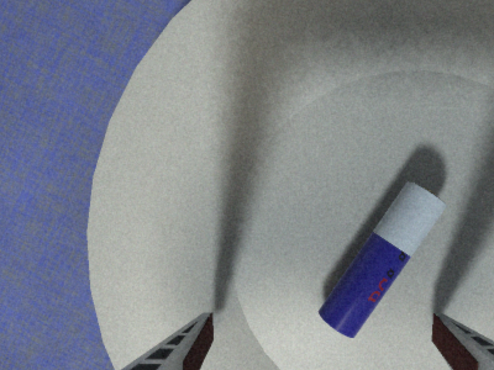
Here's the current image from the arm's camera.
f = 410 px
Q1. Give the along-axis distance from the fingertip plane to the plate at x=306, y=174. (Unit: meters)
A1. around 0.014 meters

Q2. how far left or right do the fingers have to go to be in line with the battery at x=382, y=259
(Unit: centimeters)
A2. right 2.2 centimeters

